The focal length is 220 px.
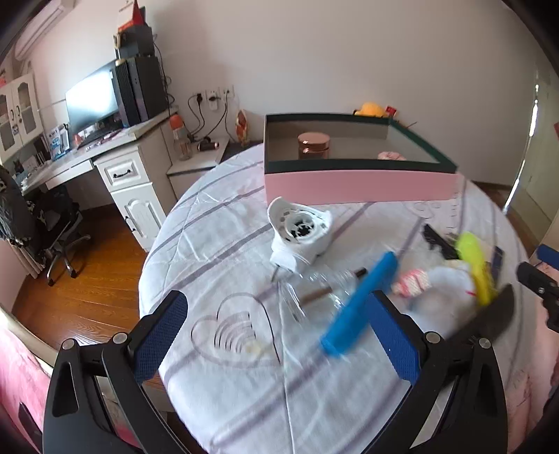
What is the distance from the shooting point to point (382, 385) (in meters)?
0.11

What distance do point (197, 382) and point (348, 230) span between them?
0.20 metres

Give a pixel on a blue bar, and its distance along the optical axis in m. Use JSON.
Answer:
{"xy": [360, 304], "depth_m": 0.141}

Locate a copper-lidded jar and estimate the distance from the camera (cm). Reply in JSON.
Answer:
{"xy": [313, 145], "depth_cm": 26.7}

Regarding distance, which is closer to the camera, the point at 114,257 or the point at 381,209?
the point at 381,209

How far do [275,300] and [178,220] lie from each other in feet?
0.54

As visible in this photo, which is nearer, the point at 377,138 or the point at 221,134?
the point at 377,138

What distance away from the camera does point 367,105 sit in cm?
102.7

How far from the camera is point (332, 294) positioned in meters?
0.17

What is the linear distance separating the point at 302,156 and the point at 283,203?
12.9 centimetres

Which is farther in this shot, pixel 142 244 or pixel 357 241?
pixel 142 244

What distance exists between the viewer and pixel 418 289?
0.14 m

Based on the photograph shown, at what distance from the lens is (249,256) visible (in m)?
0.20

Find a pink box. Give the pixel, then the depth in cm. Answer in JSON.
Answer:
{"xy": [360, 183], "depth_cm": 24.0}

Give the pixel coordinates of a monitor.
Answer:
(94, 101)

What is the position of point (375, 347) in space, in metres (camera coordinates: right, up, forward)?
(0.074, -0.087, 0.129)

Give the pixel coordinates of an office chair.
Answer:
[52, 224]

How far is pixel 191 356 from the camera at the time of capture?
13.4 cm

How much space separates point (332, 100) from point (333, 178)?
1.22m

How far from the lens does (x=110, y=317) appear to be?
866 millimetres

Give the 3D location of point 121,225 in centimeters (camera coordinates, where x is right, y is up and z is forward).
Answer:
(-124.4, 4.0, 143.3)

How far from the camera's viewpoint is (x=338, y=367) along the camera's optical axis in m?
0.12
